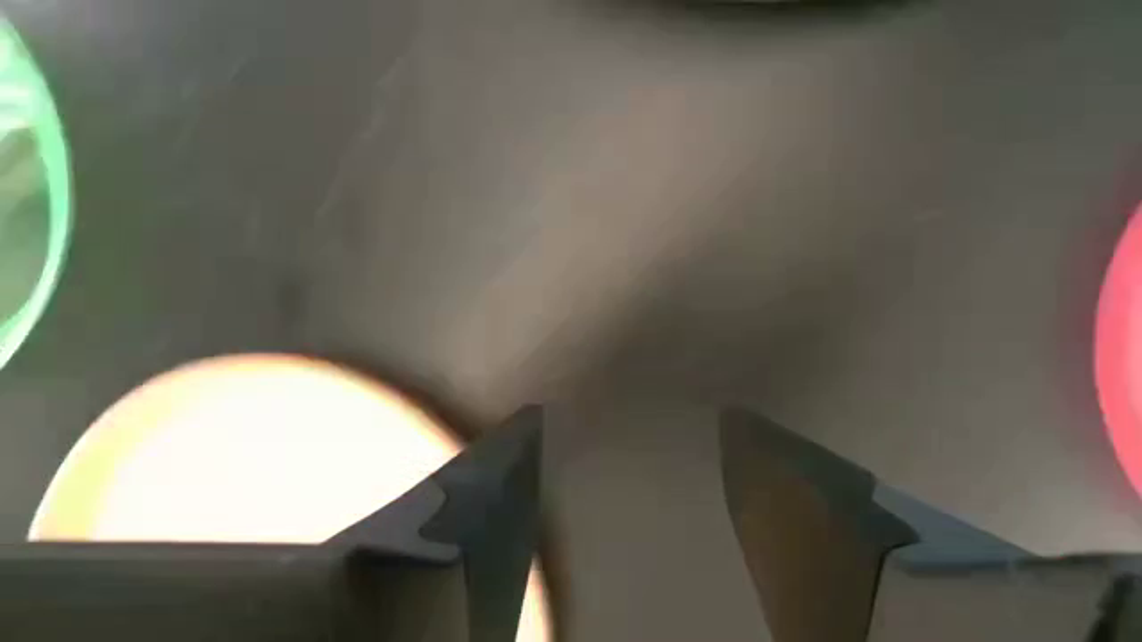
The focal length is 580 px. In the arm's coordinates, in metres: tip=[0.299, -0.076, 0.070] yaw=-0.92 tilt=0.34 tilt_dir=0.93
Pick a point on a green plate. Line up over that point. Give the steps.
Green plate: at (33, 148)
Spot straight below the gripper: (632, 382)
Gap right in the picture ≈ -0.211 m
Gap up in the picture ≈ 0.081 m
Picture right, in the arm's axes = (cos(yaw), sin(yaw)) = (cos(-0.92), sin(-0.92)) = (0.606, -0.796)
Picture up, in the arm's axes = (-sin(yaw), cos(yaw)) = (0.796, 0.606)
Move = gap right * picture right + gap up * picture up = -0.211 * (0.606, -0.796) + 0.081 * (0.796, 0.606) = (-0.063, 0.217) m
Target = tip + move = (0.299, -0.076) + (-0.063, 0.217) = (0.236, 0.141) m
Distance to move = sqrt((-0.063)^2 + 0.217^2) = 0.226 m
Lined up before the move (within 0.02 m)? 0.226 >= 0.02, so no
